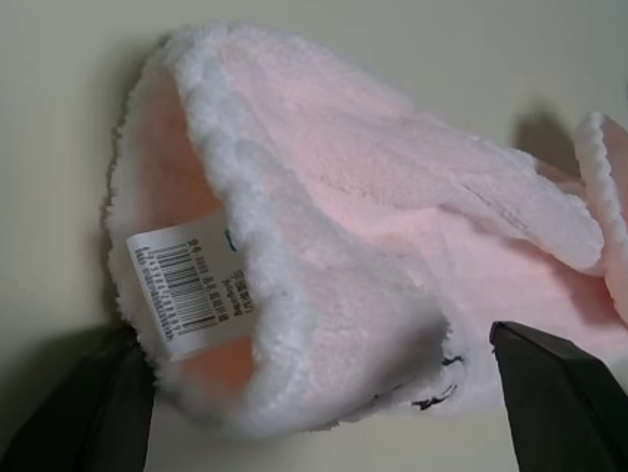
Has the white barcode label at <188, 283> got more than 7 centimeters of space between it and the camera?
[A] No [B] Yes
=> B
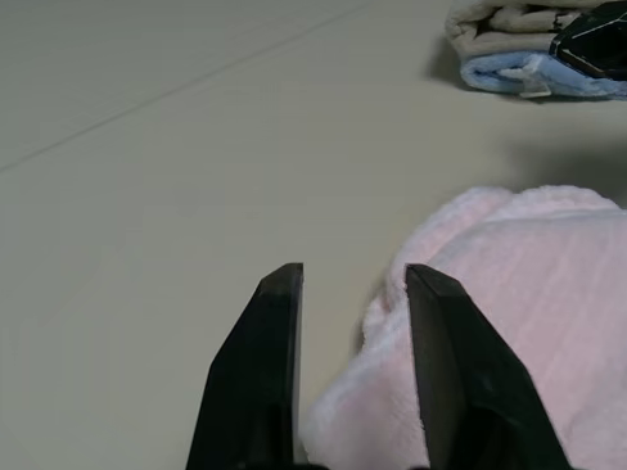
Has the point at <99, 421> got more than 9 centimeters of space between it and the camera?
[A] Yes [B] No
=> A
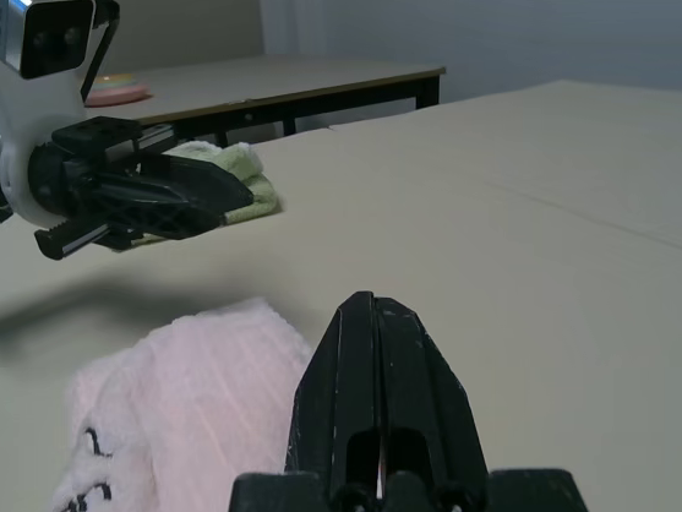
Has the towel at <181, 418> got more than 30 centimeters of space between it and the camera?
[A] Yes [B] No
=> B
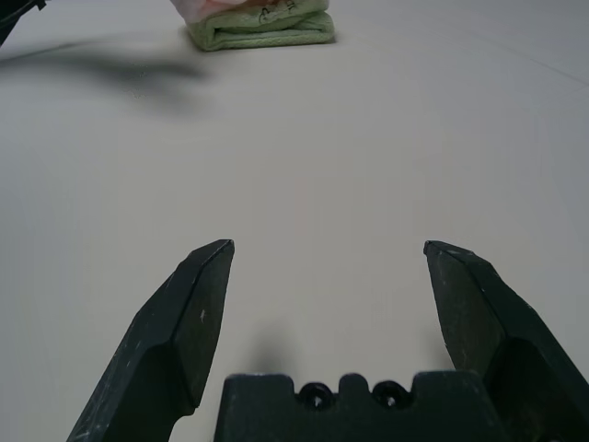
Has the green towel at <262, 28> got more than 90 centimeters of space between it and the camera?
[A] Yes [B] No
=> B
